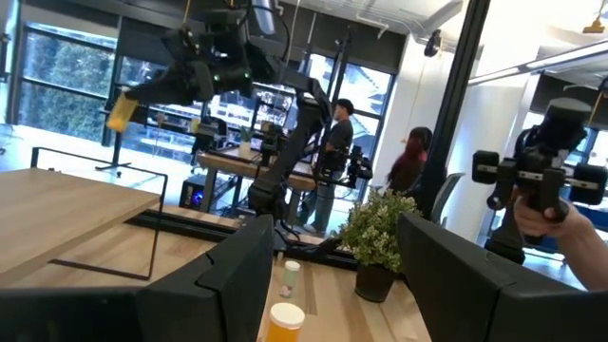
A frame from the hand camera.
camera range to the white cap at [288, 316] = 38.9 centimetres
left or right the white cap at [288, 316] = left
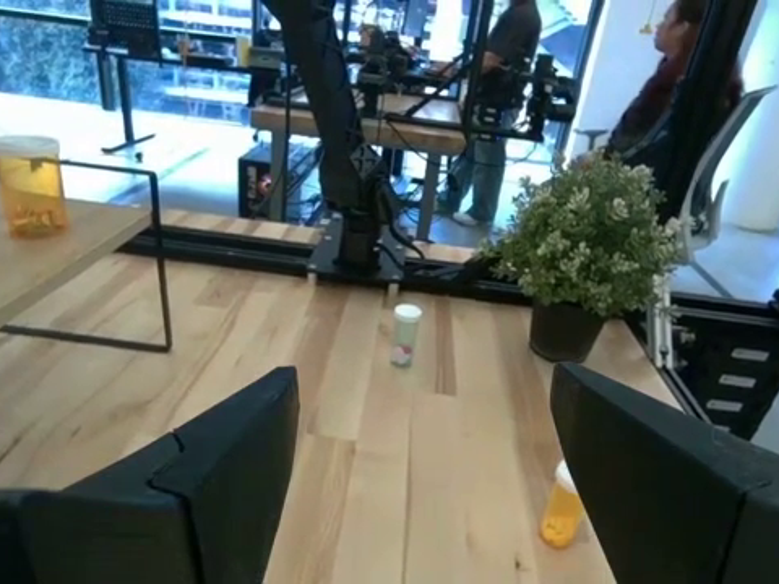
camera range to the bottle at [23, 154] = 35.3 centimetres
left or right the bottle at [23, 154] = left
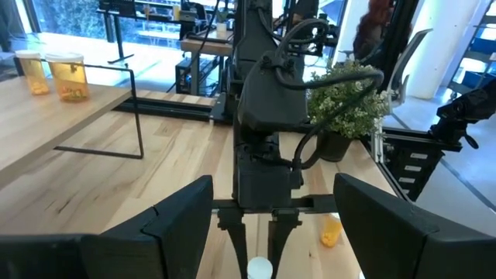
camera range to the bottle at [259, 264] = 26.6 centimetres
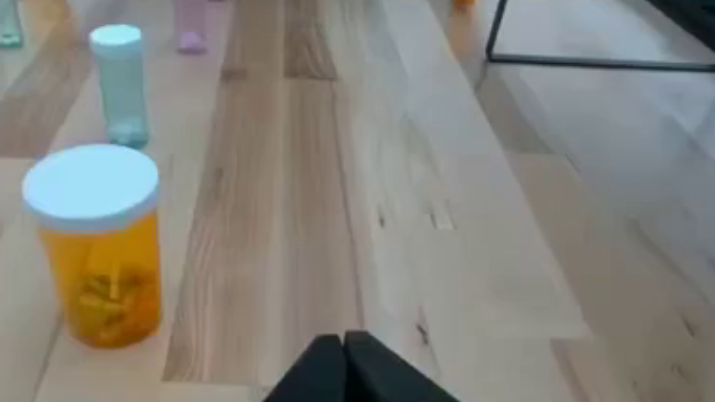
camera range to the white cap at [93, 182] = 20.7 centimetres
